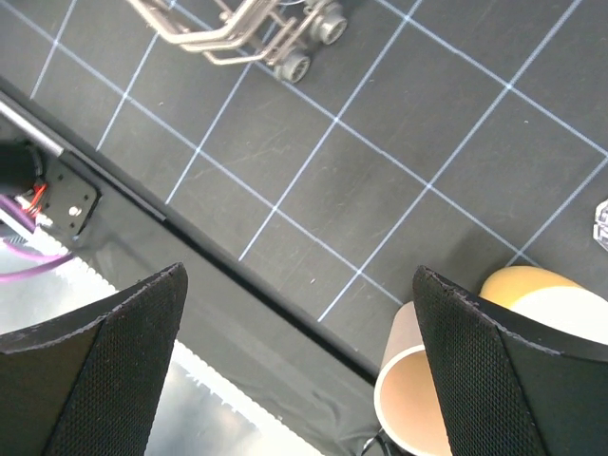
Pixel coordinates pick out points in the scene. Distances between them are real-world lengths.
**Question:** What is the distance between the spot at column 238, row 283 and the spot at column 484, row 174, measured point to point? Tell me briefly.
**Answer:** Close to 10.8 inches.

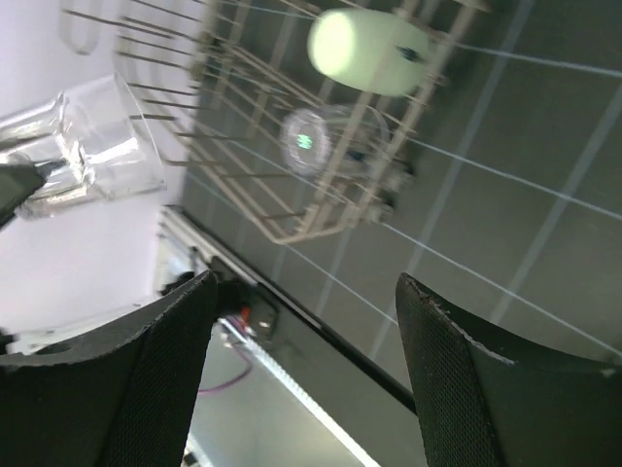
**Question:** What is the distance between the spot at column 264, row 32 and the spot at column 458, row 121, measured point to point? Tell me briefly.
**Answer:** Close to 14.0 inches.

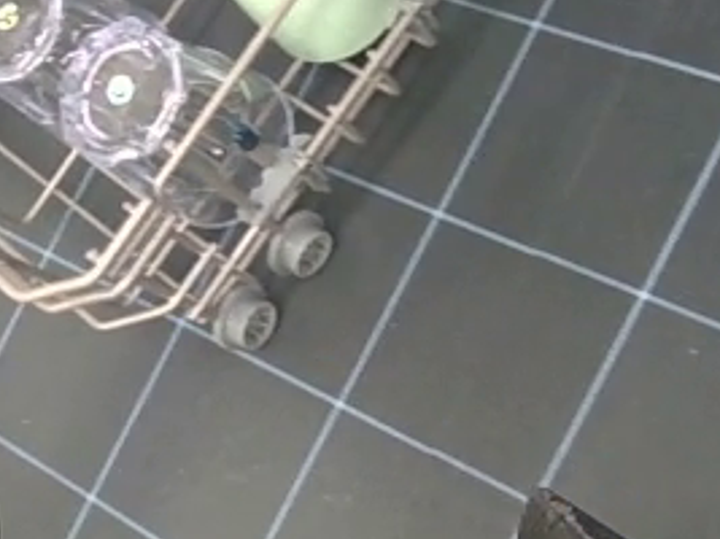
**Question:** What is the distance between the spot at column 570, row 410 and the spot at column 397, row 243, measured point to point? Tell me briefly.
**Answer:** Close to 4.8 inches.

